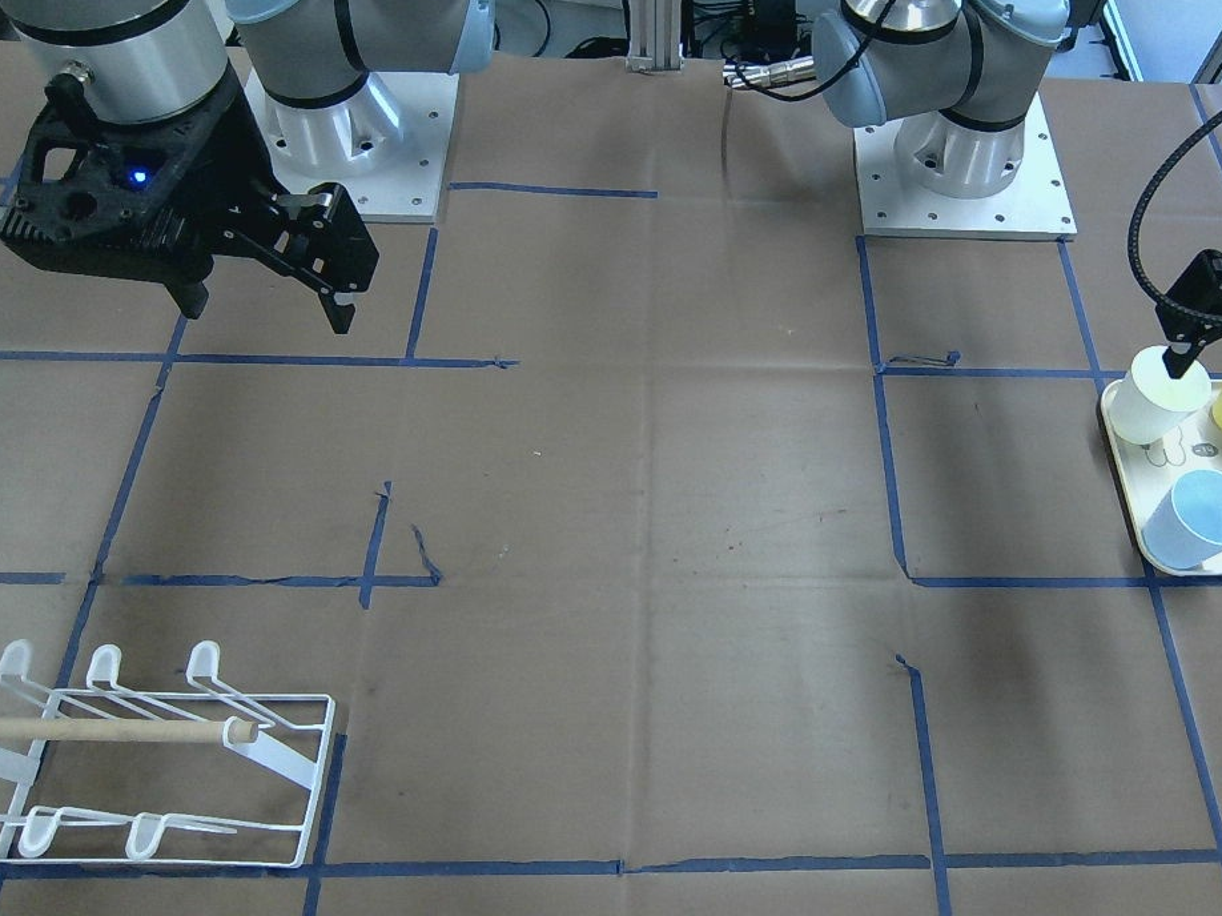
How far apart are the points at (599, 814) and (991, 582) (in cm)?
40.8
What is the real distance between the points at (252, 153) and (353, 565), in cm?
47.4
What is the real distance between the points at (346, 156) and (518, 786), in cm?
72.6
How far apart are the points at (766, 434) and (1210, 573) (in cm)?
44.1
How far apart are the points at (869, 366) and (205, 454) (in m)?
0.671
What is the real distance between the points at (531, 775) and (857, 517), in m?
0.377
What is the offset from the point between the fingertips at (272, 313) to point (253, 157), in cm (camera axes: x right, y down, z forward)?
4.5, -6.2, -11.2
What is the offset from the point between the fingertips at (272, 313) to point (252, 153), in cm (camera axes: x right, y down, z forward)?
4.6, -6.3, -11.5
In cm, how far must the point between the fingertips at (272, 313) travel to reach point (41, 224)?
18.0
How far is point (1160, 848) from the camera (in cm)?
76.2
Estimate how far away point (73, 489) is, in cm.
86.9
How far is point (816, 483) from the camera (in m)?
0.912
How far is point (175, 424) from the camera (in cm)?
90.9
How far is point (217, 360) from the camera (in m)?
0.948
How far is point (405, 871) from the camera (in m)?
0.723
